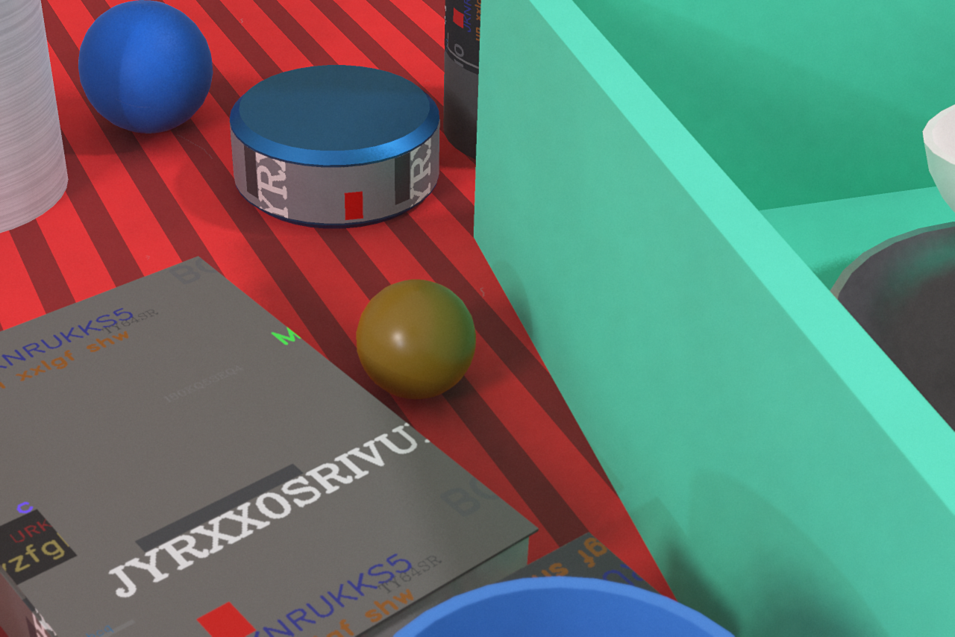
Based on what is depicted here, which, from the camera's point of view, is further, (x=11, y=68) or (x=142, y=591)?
(x=11, y=68)

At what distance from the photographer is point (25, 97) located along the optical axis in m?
0.55

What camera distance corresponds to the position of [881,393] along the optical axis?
0.30m

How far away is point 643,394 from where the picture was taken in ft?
1.36

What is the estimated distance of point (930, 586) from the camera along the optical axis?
0.917 feet

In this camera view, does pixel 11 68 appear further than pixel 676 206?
Yes

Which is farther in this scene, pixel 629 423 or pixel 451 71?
pixel 451 71

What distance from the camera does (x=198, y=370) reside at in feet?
1.47

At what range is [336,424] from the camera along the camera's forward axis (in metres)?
0.43

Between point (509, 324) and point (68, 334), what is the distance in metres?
0.15

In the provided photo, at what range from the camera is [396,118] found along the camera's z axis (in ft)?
1.89

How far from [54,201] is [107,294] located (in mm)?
120

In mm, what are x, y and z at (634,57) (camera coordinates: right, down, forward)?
(58, -96, 531)

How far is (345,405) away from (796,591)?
6.11 inches

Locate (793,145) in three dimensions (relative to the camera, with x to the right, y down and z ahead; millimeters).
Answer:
(126, -69, 575)

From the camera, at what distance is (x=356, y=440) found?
16.59 inches

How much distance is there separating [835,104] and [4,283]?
32.7 cm
